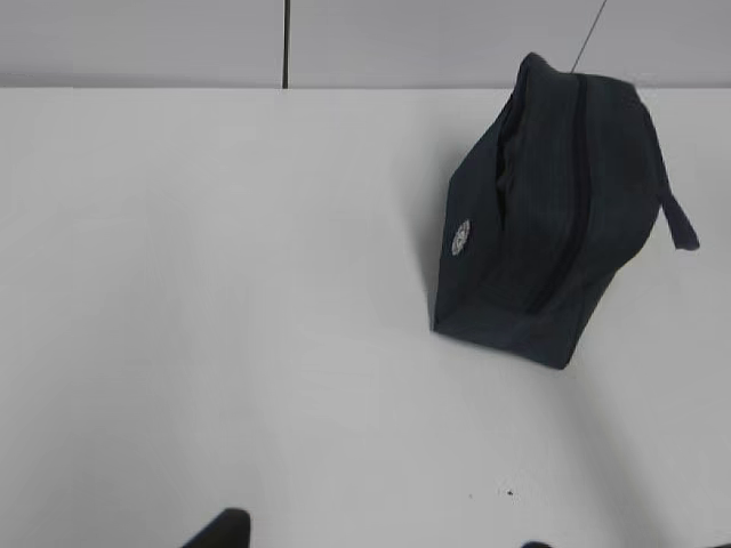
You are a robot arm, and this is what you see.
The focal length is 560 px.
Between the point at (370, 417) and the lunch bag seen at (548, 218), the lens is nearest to the lunch bag seen at (548, 218).
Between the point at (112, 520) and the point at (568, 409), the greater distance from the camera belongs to the point at (568, 409).
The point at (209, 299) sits 18.4in from the camera.
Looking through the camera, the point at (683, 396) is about 18.1in away.
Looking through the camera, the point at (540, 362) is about 17.8in away.
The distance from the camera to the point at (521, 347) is 17.5in.
